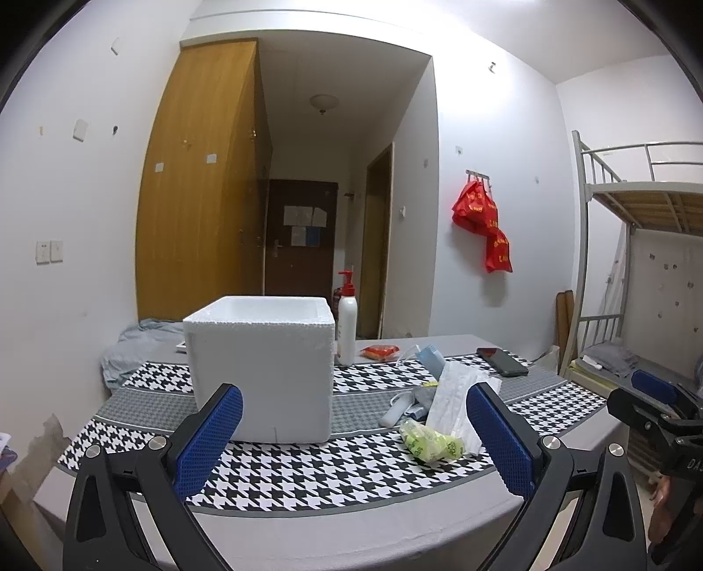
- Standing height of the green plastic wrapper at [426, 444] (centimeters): 3.6
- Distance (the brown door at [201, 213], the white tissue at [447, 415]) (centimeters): 154.0
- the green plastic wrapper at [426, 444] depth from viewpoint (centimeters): 27.8
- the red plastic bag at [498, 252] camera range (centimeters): 155.0
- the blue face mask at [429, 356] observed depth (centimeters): 40.4
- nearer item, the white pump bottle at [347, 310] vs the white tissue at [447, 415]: white tissue
